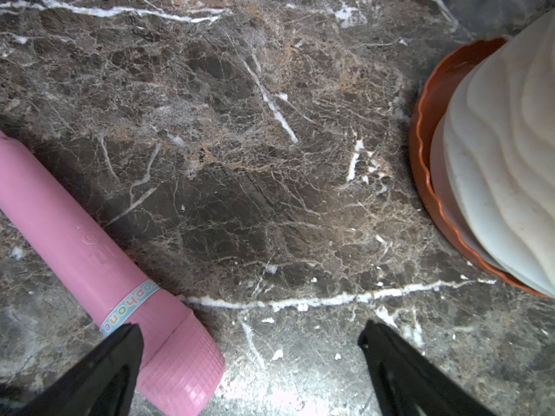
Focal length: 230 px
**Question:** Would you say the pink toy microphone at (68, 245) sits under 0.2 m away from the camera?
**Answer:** yes

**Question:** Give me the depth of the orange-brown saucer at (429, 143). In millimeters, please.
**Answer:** 226 mm

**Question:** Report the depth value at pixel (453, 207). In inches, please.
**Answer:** 7.6 in

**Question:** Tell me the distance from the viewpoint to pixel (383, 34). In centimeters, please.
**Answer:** 24.4 cm

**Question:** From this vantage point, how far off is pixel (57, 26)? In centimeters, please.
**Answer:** 17.4 cm

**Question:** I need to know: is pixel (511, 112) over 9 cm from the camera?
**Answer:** yes

